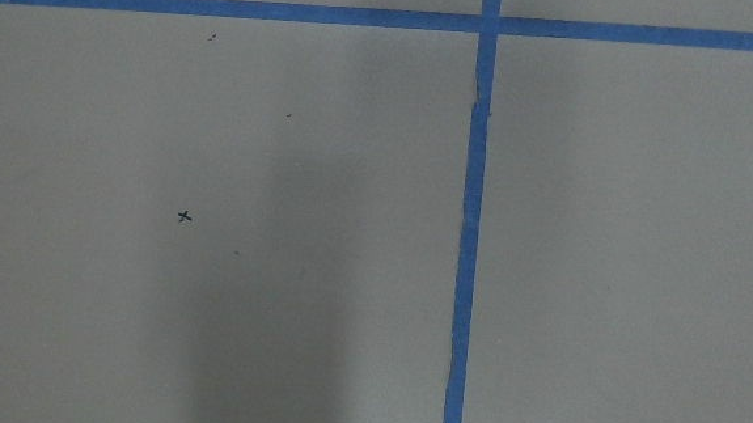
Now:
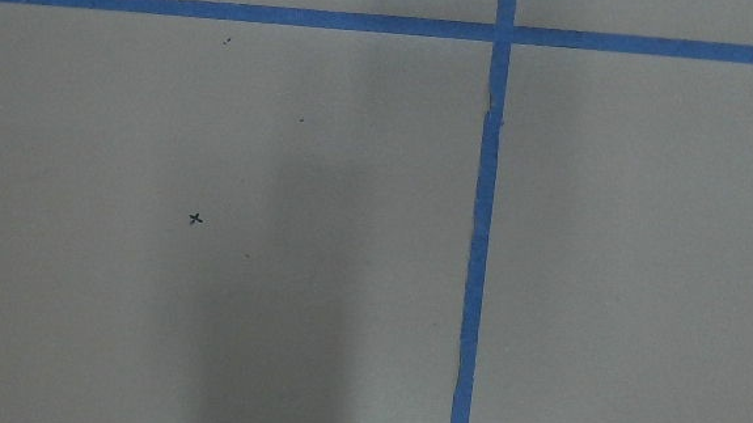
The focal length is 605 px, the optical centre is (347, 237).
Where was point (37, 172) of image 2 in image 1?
[24, 173]
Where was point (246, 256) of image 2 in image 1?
[236, 253]
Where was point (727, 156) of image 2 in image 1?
[716, 143]
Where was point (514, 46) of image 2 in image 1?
[500, 37]
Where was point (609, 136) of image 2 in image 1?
[597, 126]
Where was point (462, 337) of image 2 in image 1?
[454, 330]
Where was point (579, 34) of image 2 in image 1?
[565, 24]
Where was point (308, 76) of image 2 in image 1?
[294, 71]
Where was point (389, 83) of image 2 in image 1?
[376, 76]
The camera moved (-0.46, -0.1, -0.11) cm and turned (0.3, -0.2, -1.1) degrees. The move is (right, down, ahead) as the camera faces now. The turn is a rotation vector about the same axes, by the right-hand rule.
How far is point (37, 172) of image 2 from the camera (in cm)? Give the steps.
In image 1: (24, 173)
Lens distortion: small
Corrected for the turn = (24, 173) rotated by (-0.3, 0.2, 1.1) degrees = (28, 170)
Disparity in x = 28 - 37 = -9 px, too small to triangulate
Depth: about 37.1 cm
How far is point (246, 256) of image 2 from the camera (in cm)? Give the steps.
In image 1: (236, 253)
Lens distortion: small
Corrected for the turn = (236, 253) rotated by (-0.3, 0.2, 1.1) degrees = (238, 254)
Disparity in x = 238 - 246 = -8 px, too small to triangulate
Depth: about 36.2 cm
